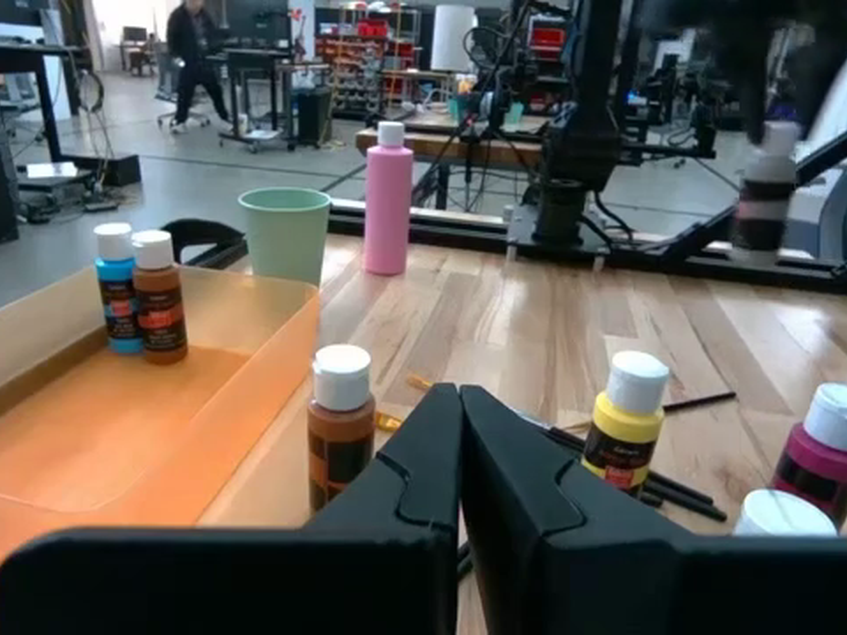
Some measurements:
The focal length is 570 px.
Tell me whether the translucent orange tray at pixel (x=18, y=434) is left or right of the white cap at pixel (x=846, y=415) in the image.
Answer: left
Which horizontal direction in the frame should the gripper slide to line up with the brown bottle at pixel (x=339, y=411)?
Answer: left
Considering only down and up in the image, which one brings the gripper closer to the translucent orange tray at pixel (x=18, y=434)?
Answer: down
